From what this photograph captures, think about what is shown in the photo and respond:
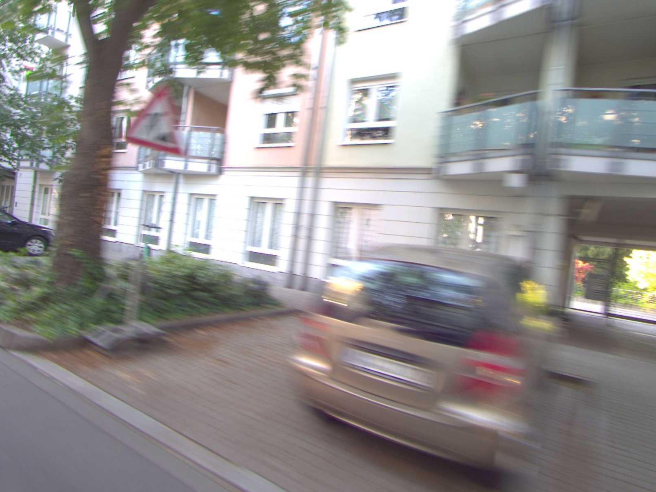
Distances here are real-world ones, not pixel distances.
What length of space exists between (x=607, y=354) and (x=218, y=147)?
1123cm

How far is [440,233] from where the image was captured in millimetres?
8952

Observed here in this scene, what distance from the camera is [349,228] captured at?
10371 mm

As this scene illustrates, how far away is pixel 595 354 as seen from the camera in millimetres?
6738

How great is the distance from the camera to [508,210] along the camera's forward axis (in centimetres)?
798

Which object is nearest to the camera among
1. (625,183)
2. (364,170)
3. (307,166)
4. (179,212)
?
(625,183)

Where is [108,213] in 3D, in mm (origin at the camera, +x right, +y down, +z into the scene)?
(-2825, -397, 5347)

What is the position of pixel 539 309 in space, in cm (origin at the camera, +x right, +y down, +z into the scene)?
(192, 56, 358)

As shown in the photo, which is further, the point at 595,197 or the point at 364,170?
the point at 364,170

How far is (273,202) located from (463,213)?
5.59 metres

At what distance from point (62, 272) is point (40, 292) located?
34 centimetres

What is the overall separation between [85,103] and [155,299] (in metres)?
2.65

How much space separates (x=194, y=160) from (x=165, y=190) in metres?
2.34

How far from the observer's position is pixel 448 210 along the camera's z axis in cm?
884

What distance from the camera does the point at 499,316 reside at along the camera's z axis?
259 cm

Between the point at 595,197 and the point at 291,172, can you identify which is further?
the point at 291,172

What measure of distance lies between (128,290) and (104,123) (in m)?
2.07

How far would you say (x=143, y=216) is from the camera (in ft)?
50.7

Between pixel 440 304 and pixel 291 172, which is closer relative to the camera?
pixel 440 304

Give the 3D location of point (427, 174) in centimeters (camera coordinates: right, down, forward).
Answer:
(222, -155, 902)

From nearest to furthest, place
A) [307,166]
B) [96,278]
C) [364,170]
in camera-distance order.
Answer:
[96,278] → [364,170] → [307,166]

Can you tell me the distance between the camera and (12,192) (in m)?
25.7

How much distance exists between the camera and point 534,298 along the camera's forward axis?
354 cm
